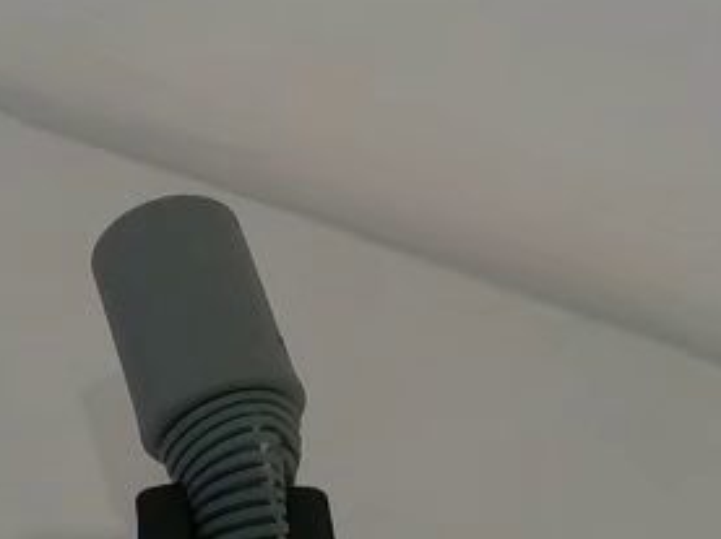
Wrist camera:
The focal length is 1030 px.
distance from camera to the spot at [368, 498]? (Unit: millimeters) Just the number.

279

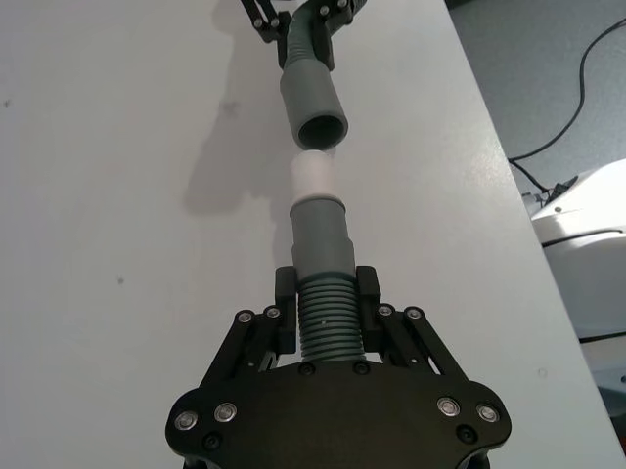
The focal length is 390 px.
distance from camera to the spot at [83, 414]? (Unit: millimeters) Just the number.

281

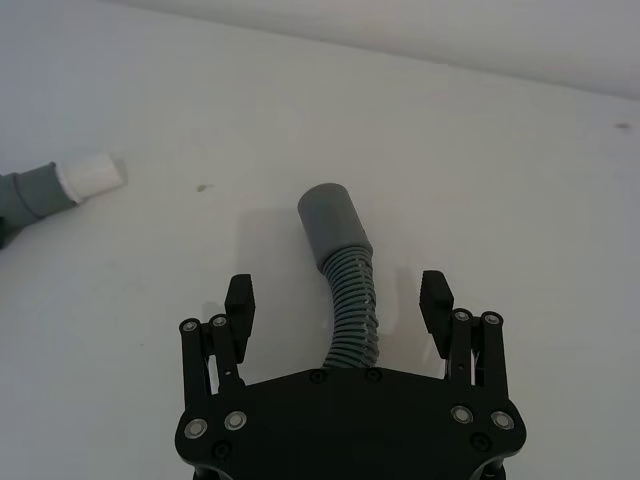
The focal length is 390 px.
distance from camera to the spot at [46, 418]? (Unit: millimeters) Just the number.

165

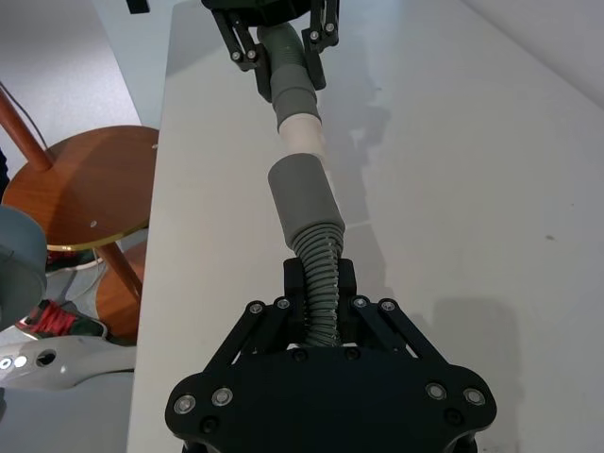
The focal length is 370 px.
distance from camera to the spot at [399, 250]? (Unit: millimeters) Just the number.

309

